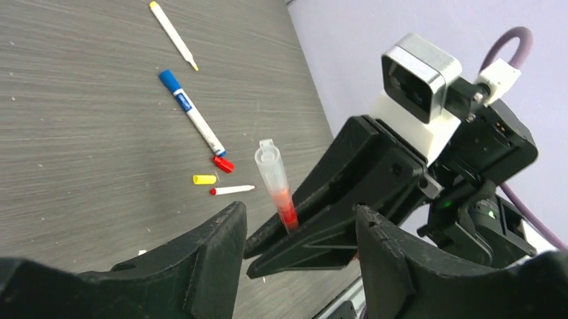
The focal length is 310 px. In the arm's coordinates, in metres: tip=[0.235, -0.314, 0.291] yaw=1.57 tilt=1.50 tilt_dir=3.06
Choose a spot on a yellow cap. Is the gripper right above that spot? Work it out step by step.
Yellow cap: pixel (200, 179)
Going straight down, the gripper lands at: (88, 294)
Offset right in the picture ≈ 0.079 m
Offset up in the picture ≈ 0.163 m
Picture right, in the arm's axes = (cos(yaw), sin(yaw)) = (cos(1.57), sin(1.57)) = (0.001, 1.000)
Picture up, in the arm's axes = (-sin(yaw), cos(yaw)) = (-1.000, 0.001)
Move = offset right × picture right + offset up × picture up = 0.079 × (0.001, 1.000) + 0.163 × (-1.000, 0.001) = (-0.163, 0.079) m
Goal = tip + move = (0.235, -0.314) + (-0.163, 0.079) = (0.072, -0.235) m
Distance to move = √((-0.163)² + 0.079²) = 0.181 m
Lined up (within 0.02 m)? 0.181 ≥ 0.02, so no
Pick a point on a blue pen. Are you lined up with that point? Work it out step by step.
Blue pen: pixel (166, 77)
Going straight down, the gripper lands at: (88, 294)
Offset right in the picture ≈ -0.010 m (measured in the arm's xy plane; from this camera angle, the point appears right of the landing spot)
Offset up in the picture ≈ 0.284 m
Picture right, in the arm's axes = (cos(yaw), sin(yaw)) = (cos(1.57), sin(1.57)) = (0.001, 1.000)
Picture up, in the arm's axes = (-sin(yaw), cos(yaw)) = (-1.000, 0.001)
Move = offset right × picture right + offset up × picture up = -0.010 × (0.001, 1.000) + 0.284 × (-1.000, 0.001) = (-0.284, -0.010) m
Goal = tip + move = (0.235, -0.314) + (-0.284, -0.010) = (-0.049, -0.324) m
Distance to move = √((-0.284)² + (-0.010)²) = 0.284 m
Lined up (within 0.02 m)? 0.284 ≥ 0.02, so no
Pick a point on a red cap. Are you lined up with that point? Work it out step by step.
Red cap: pixel (225, 165)
Going straight down, the gripper lands at: (88, 294)
Offset right in the picture ≈ 0.111 m
Offset up in the picture ≈ 0.200 m
Picture right, in the arm's axes = (cos(yaw), sin(yaw)) = (cos(1.57), sin(1.57)) = (0.001, 1.000)
Picture up, in the arm's axes = (-sin(yaw), cos(yaw)) = (-1.000, 0.001)
Move = offset right × picture right + offset up × picture up = 0.111 × (0.001, 1.000) + 0.200 × (-1.000, 0.001) = (-0.200, 0.111) m
Goal = tip + move = (0.235, -0.314) + (-0.200, 0.111) = (0.035, -0.203) m
Distance to move = √((-0.200)² + 0.111²) = 0.229 m
Lined up (within 0.02 m)? 0.229 ≥ 0.02, so no
